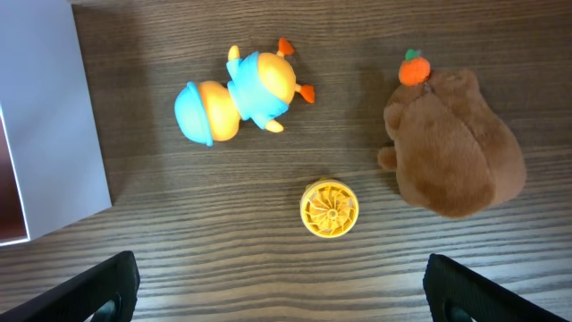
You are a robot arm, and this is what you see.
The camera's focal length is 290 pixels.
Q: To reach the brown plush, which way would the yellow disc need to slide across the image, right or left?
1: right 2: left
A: 1
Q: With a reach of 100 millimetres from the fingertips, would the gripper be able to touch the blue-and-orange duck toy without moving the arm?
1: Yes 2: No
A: 2
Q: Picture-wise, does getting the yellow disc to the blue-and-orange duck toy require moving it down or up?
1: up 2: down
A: 1
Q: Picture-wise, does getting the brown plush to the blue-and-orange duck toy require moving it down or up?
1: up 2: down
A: 1
